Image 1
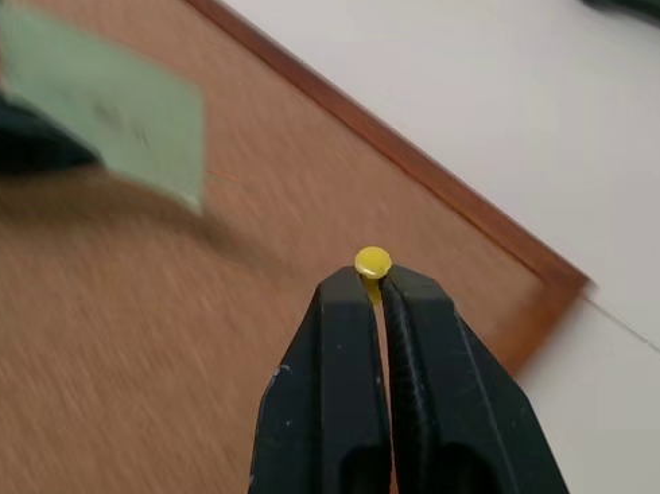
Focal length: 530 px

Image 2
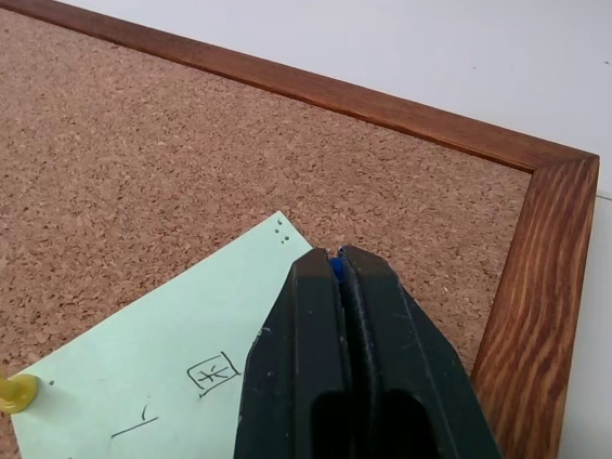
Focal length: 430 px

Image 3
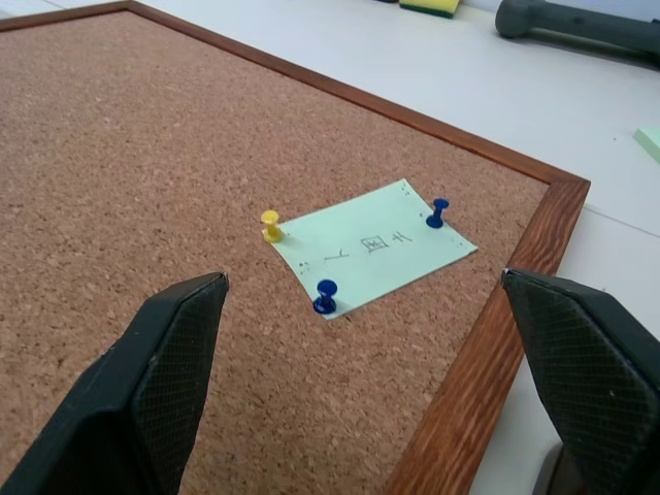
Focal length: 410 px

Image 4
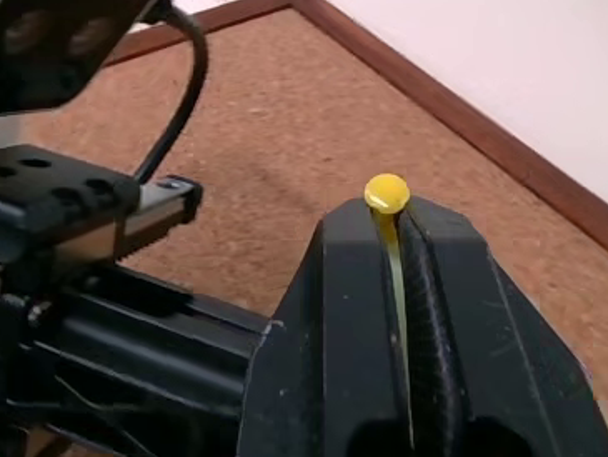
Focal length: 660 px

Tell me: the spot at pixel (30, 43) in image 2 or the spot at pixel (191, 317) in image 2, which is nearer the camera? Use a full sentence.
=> Of the spot at pixel (191, 317) in image 2 and the spot at pixel (30, 43) in image 2, the one nearer the lens is the spot at pixel (191, 317) in image 2.
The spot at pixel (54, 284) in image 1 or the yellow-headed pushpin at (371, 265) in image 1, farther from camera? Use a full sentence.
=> Seen from the camera, of the spot at pixel (54, 284) in image 1 and the yellow-headed pushpin at (371, 265) in image 1 the further one is the spot at pixel (54, 284) in image 1.
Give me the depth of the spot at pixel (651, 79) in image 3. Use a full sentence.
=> The spot at pixel (651, 79) in image 3 has a depth from the camera of 42 centimetres.
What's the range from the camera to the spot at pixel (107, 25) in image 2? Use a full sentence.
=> The image puts the spot at pixel (107, 25) in image 2 at a depth of 21 centimetres.
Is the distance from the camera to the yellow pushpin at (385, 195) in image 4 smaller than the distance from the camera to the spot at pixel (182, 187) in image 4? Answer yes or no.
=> yes
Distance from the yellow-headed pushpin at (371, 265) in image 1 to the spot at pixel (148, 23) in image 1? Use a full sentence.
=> From the spot at pixel (148, 23) in image 1 to the yellow-headed pushpin at (371, 265) in image 1 it is 27 centimetres.
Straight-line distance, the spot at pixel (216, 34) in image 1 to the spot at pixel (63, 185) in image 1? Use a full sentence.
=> In the real scene, the spot at pixel (216, 34) in image 1 and the spot at pixel (63, 185) in image 1 are separated by 14 centimetres, point to point.
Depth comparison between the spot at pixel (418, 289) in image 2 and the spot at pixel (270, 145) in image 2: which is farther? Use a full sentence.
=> Out of the spot at pixel (418, 289) in image 2 and the spot at pixel (270, 145) in image 2, the one further from the camera is the spot at pixel (270, 145) in image 2.
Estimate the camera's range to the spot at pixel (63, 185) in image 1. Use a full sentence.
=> The image puts the spot at pixel (63, 185) in image 1 at a depth of 23 centimetres.
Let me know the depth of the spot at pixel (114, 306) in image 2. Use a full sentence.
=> The distance between the lens and the spot at pixel (114, 306) in image 2 is 10 centimetres.
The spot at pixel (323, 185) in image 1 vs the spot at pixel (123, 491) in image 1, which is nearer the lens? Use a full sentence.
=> Between the spot at pixel (323, 185) in image 1 and the spot at pixel (123, 491) in image 1, the one more in the foreground is the spot at pixel (123, 491) in image 1.
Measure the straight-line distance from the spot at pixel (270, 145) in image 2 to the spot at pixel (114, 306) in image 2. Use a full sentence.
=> The real-world distance between the spot at pixel (270, 145) in image 2 and the spot at pixel (114, 306) in image 2 is approximately 7 centimetres.
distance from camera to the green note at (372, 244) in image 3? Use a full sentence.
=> The image puts the green note at (372, 244) in image 3 at a depth of 17 centimetres.
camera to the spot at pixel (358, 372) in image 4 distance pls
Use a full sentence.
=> The depth of the spot at pixel (358, 372) in image 4 is 6 centimetres.
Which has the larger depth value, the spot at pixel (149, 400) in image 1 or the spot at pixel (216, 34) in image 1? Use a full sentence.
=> Given the spot at pixel (149, 400) in image 1 and the spot at pixel (216, 34) in image 1, the farther one from the lens is the spot at pixel (216, 34) in image 1.
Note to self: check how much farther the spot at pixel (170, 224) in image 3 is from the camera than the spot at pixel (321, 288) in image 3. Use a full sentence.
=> Measured from the camera, the spot at pixel (170, 224) in image 3 sits behind the spot at pixel (321, 288) in image 3 by 3 centimetres.
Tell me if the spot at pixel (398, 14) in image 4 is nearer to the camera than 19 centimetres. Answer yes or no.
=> no
